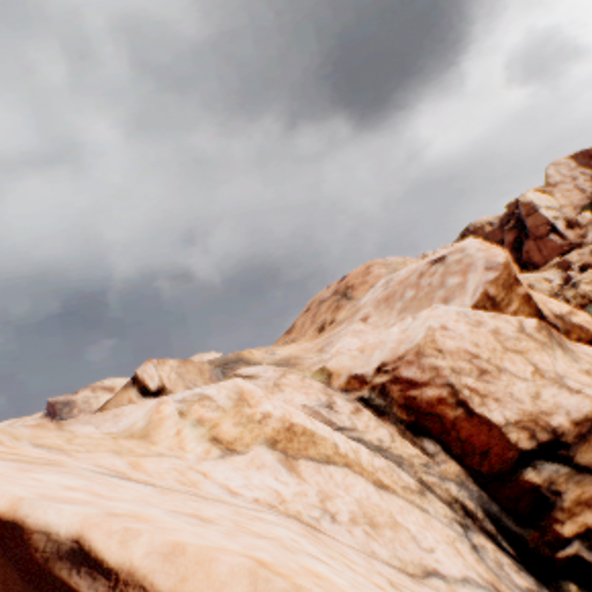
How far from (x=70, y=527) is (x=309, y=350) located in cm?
2086

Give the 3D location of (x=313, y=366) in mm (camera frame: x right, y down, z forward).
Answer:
(553, 2426, 21025)

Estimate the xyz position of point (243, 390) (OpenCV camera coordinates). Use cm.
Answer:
(-90, 172, 1118)

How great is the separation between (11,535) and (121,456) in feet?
16.1

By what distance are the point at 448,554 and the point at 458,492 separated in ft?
14.0

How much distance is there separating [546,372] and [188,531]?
14.2 meters

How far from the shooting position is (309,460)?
10.8 meters

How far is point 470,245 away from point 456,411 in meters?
8.52

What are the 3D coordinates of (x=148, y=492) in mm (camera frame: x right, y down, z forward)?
(-1319, 1774, 5570)

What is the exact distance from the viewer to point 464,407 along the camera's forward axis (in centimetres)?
1537

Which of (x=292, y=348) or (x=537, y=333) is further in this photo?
(x=292, y=348)

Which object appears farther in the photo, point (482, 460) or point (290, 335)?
point (290, 335)

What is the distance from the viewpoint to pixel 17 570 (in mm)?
3467

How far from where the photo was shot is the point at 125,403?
1953 cm

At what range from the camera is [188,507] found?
5.29 metres

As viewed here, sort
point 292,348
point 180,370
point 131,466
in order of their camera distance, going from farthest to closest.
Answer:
point 292,348
point 180,370
point 131,466

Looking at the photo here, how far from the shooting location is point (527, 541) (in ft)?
47.3

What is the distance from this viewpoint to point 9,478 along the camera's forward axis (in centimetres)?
443

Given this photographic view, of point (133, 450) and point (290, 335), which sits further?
point (290, 335)

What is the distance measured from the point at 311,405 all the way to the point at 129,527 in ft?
39.1

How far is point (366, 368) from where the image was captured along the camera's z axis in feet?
55.6

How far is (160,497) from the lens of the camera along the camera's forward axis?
5.50 m

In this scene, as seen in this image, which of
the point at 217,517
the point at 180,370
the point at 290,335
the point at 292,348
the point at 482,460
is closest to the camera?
the point at 217,517
